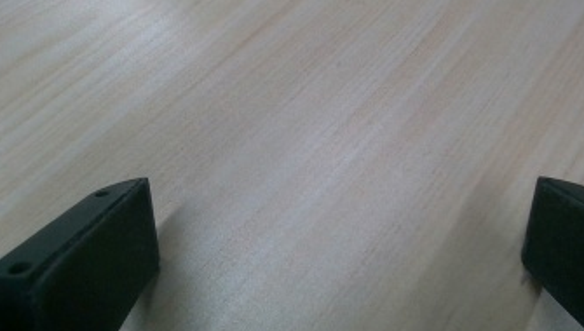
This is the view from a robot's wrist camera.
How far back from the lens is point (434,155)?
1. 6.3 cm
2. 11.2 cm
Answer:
2. 11.2 cm
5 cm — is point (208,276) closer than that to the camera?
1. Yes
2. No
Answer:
2. No
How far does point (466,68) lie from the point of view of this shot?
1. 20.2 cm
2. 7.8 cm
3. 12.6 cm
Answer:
3. 12.6 cm
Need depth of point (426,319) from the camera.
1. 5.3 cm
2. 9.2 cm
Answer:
2. 9.2 cm
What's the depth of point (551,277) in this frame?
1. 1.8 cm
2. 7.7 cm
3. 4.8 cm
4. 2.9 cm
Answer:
2. 7.7 cm
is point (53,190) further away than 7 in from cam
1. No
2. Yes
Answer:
1. No
